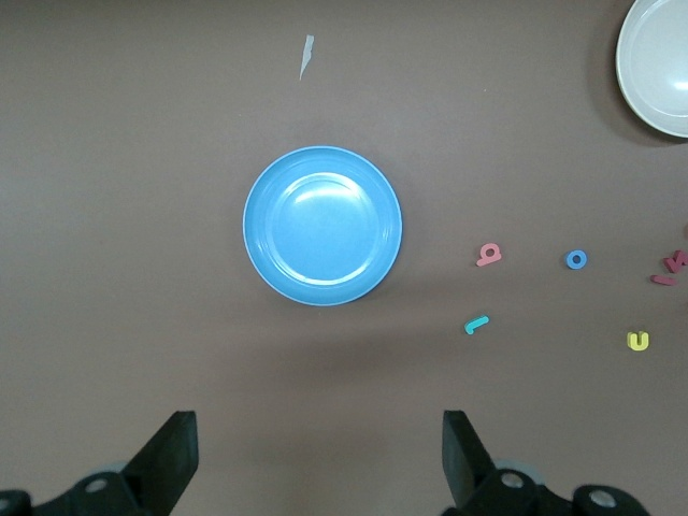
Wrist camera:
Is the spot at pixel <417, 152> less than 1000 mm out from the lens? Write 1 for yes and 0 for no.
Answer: 1
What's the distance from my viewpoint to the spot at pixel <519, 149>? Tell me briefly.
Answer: 518 mm.
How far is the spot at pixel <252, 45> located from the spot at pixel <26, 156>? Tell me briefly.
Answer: Close to 330 mm.
